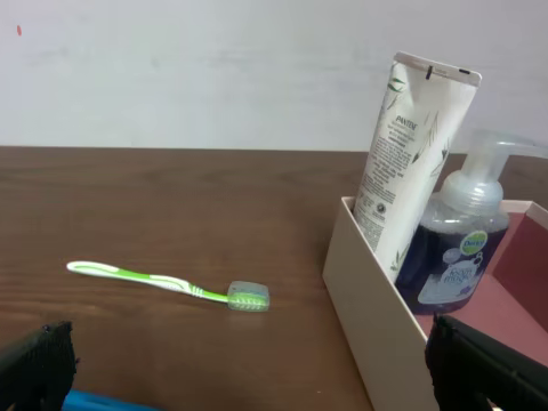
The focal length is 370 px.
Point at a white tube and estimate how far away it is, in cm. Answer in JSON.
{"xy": [432, 87], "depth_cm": 23.6}
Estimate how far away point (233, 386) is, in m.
0.263
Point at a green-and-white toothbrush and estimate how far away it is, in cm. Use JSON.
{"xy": [247, 298], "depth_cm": 31.9}
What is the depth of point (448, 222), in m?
0.284
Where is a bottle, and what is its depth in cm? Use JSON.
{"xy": [462, 226], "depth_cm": 28.3}
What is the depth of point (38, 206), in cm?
43.8
